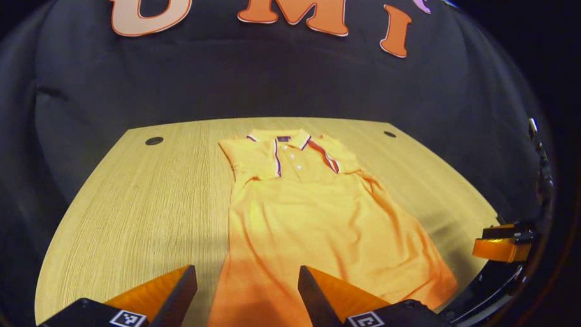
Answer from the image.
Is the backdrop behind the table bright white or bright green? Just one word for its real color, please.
Black
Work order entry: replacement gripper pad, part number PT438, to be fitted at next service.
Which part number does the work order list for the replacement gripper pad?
The work order lists part number PT438.
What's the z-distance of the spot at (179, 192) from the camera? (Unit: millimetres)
332
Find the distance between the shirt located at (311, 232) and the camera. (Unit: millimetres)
298
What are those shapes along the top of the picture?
Cut-out letters
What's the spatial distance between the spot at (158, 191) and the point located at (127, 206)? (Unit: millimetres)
72
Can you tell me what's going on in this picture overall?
A garment with a collar is laid out on a wooden table, in front of a dark backdrop decorated with large cut-out letters. Two gripper fingers reach in from the bottom of the view, which has the curved look of a wide-angle lens.
